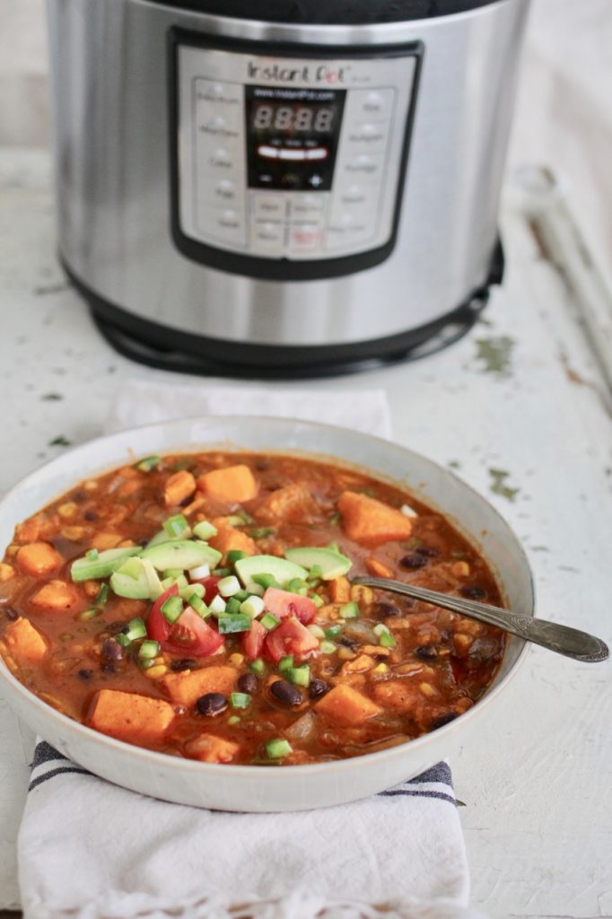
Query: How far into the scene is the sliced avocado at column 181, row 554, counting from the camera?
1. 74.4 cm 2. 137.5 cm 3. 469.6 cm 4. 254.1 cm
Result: 1
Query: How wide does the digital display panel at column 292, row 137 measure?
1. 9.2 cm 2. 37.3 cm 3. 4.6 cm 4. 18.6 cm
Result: 3
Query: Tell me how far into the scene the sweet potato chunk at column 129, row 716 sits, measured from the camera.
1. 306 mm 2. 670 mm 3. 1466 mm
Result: 2
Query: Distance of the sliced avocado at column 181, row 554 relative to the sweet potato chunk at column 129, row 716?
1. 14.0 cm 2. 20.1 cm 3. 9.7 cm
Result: 3
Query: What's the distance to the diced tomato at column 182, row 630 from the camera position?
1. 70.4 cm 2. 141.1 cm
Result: 1
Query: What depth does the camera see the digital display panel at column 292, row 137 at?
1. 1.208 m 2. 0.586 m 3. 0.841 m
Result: 3
